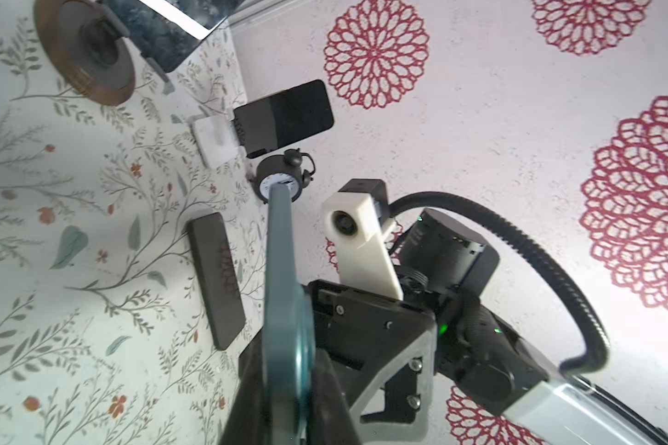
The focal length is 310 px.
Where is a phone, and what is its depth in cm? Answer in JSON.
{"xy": [211, 248], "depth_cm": 37.3}
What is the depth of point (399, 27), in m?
0.62
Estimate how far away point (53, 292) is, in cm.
20.4
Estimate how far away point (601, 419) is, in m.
0.26
